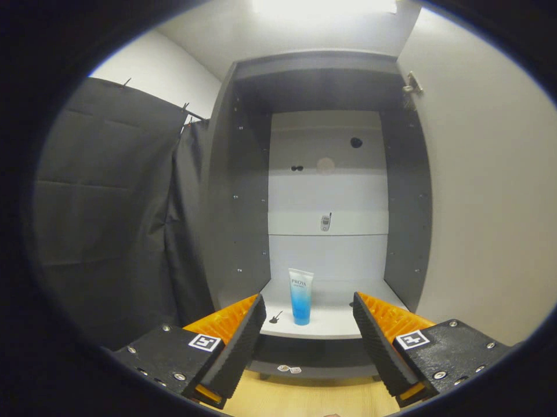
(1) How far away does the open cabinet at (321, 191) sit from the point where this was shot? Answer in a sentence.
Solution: The distance from the camera to the open cabinet at (321, 191) is 52.7 centimeters.
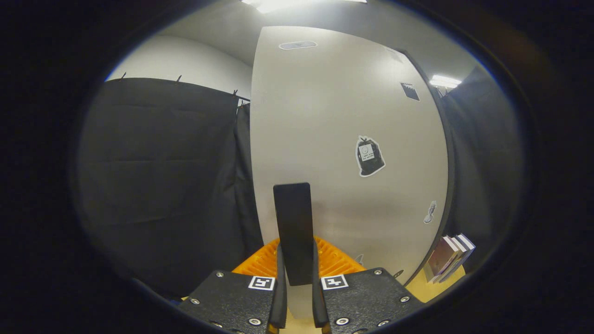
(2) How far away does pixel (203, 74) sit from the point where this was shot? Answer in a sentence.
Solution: The distance from the camera to pixel (203, 74) is 113.5 centimeters.
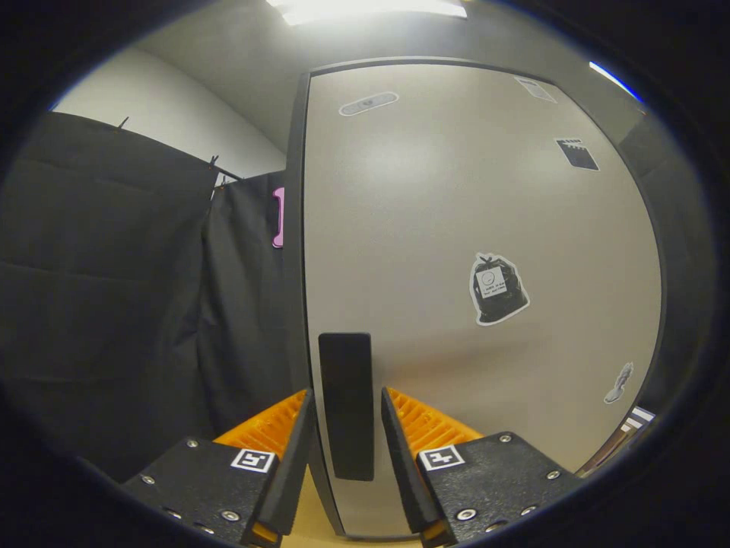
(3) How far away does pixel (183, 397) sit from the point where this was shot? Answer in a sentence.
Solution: The distance from the camera to pixel (183, 397) is 72.4 centimeters.
